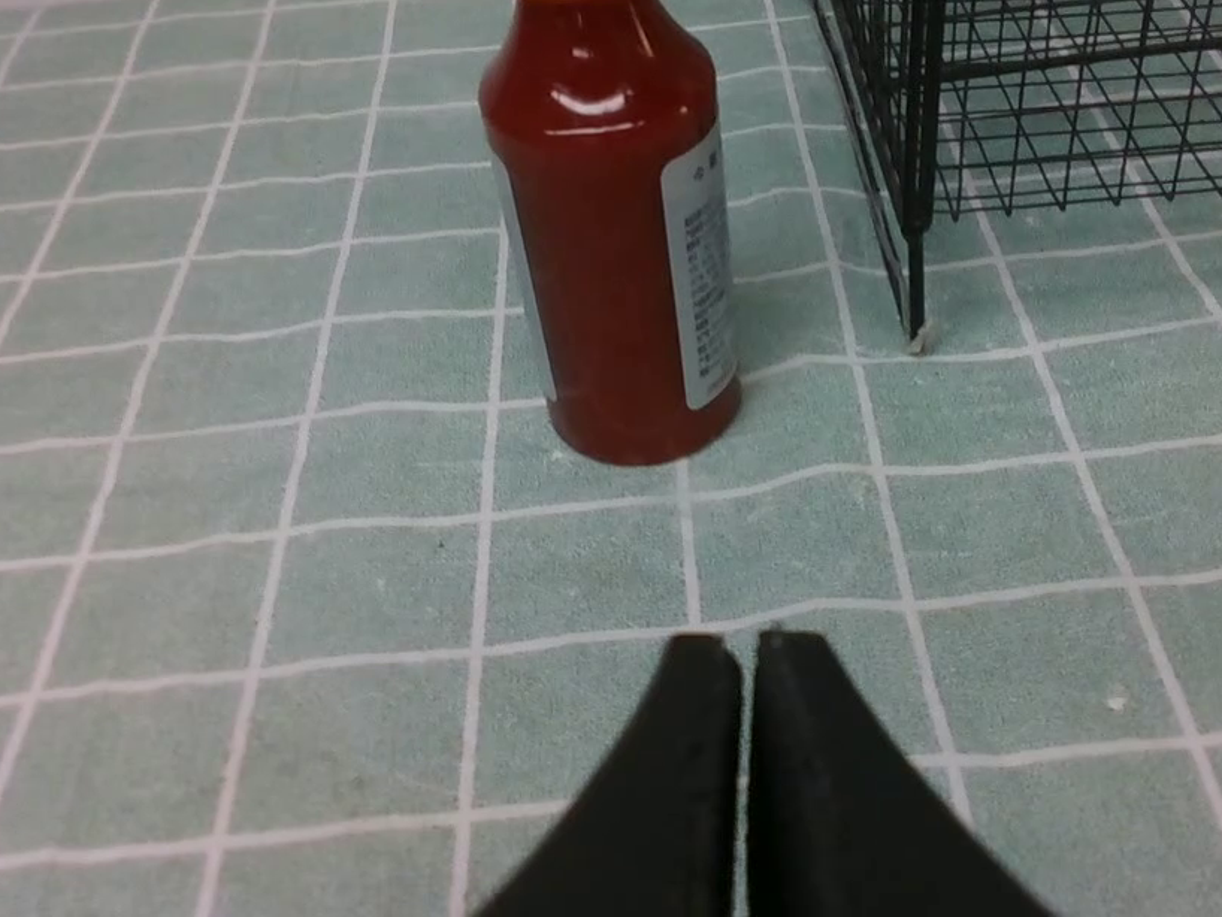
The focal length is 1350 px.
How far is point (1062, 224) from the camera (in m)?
0.398
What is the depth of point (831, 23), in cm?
48.9
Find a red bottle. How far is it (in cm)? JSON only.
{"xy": [613, 200], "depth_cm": 27.0}
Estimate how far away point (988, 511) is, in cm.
31.4
